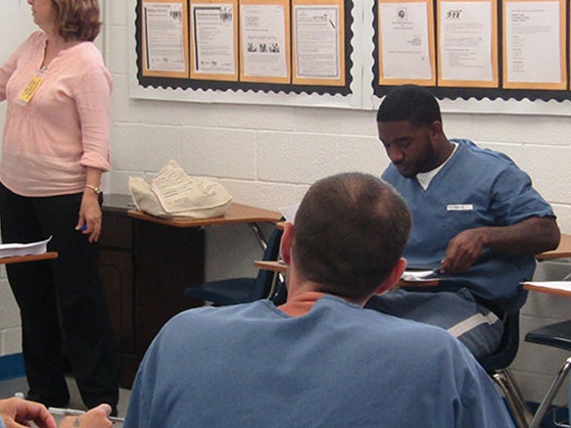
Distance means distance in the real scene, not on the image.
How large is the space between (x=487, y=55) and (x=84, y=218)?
1.57 meters

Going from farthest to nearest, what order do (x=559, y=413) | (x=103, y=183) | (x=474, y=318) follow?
1. (x=103, y=183)
2. (x=559, y=413)
3. (x=474, y=318)

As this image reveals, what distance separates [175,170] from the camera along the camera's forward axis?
15.9 ft

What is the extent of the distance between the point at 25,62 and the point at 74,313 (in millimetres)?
942

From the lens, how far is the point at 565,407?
445 centimetres

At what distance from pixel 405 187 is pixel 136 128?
6.60 feet

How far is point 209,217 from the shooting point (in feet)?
15.5

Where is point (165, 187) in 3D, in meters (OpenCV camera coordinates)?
(-0.45, -0.10, 4.74)

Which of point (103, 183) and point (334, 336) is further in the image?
point (103, 183)

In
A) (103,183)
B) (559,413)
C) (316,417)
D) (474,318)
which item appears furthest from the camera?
(103,183)

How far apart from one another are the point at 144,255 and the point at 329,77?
1038 millimetres

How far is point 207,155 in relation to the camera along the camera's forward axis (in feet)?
17.3

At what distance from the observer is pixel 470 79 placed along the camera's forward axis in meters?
4.52

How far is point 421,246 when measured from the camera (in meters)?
3.70

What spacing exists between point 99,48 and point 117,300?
1.17 m

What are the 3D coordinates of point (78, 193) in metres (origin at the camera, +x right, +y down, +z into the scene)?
(-0.74, -0.07, 4.47)

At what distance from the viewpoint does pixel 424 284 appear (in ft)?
11.4

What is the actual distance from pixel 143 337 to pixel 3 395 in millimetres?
602

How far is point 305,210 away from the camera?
1.70m

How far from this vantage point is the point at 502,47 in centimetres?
444

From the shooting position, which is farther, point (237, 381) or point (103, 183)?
point (103, 183)

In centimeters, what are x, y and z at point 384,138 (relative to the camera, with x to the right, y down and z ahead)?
(30, -23, 370)

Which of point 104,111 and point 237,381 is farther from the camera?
point 104,111
